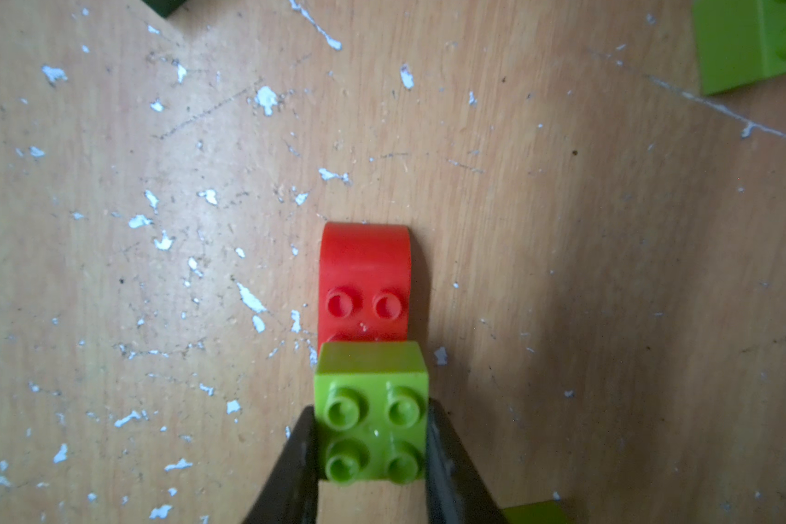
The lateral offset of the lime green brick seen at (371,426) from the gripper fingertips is 0.002 meters right.
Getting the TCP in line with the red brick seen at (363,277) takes 0.000 meters right and 0.031 meters up.
